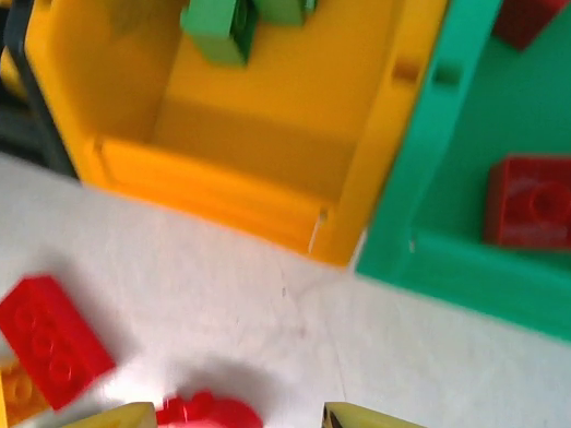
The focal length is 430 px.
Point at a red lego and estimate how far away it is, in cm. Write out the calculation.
Location: (48, 335)
Opposite edges: (14, 287), (85, 388)
Size in pixels = sqrt((85 - 14)**2 + (388 - 287)**2) = 123 px
Physical size ~ 6.3 cm
Depth = focal length * physical size / size in pixels = 430 * 6.3 / 123 = 22.0 cm
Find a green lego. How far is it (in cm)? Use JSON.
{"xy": [221, 26], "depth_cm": 16.8}
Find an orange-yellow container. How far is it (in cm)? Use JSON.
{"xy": [276, 147], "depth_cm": 19.4}
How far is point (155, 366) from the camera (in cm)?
22.0
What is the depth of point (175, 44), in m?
0.202
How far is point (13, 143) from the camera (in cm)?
19.6
